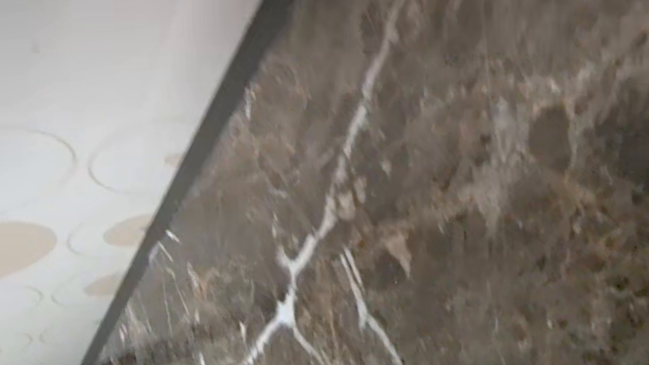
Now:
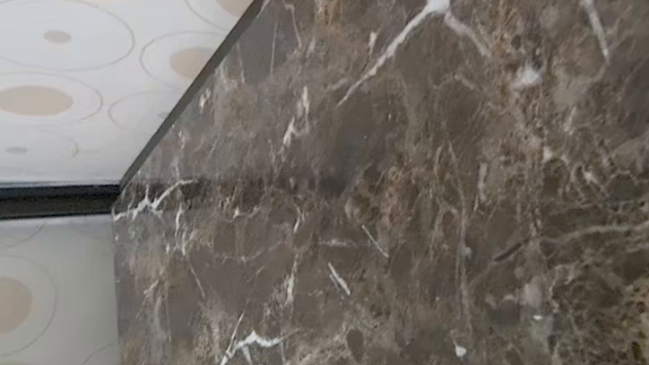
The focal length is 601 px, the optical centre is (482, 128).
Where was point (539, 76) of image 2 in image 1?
out of view
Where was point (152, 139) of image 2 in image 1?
[94, 341]
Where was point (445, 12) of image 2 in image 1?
[292, 325]
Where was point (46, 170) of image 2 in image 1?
out of view
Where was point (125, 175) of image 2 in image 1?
out of view
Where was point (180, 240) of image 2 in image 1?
out of view
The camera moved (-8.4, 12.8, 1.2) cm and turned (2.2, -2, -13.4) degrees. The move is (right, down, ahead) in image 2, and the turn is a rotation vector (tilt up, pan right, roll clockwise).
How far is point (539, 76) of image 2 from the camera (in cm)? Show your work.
In image 1: out of view, so can't triangulate
Depth ≈ 23.8 cm
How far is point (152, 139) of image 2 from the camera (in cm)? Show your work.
In image 1: (94, 341)
Lens distortion: small, but non-square pixels can throw off triangulation
Depth ≈ 65.0 cm
